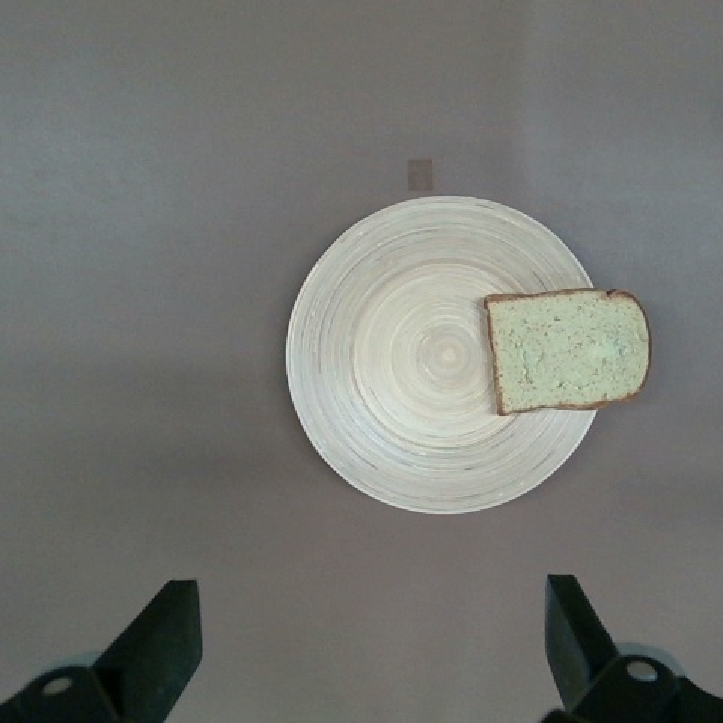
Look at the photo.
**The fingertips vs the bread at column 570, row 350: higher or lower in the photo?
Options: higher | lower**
lower

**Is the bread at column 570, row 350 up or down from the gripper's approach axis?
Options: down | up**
up

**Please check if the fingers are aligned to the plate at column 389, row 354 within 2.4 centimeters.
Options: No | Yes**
No

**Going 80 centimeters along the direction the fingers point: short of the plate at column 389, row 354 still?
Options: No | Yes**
No

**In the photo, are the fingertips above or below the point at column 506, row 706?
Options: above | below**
above

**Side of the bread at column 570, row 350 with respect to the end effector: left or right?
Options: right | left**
right

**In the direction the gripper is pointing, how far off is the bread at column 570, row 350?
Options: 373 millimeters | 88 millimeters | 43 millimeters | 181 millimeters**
373 millimeters

